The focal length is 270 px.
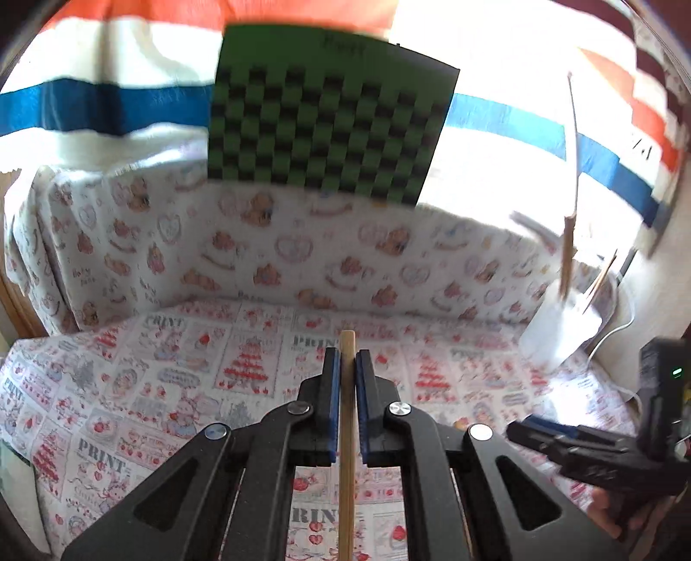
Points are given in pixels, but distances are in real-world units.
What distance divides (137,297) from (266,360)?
195 mm

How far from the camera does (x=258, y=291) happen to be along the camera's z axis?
0.276 metres

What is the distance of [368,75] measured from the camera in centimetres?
13.7

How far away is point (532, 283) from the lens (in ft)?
1.013

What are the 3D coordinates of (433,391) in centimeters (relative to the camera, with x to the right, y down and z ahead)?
(8.5, 9.8, 22.9)

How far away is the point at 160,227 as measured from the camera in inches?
8.44

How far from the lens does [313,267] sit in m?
0.264

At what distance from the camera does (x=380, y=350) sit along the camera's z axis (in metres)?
0.262

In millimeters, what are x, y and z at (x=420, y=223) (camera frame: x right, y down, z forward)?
(74, -62, 243)

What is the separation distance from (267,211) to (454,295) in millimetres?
236

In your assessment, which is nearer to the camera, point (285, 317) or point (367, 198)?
point (367, 198)

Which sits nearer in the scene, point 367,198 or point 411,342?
point 367,198

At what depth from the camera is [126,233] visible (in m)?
0.211

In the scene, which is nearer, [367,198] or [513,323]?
[367,198]

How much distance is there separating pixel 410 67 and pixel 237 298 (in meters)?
0.275

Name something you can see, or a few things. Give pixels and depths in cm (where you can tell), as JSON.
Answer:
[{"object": "white cable", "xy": [615, 329]}, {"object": "wooden chopstick", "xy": [347, 453], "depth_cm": 9.8}]

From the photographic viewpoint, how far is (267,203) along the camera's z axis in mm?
217

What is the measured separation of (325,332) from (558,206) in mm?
397
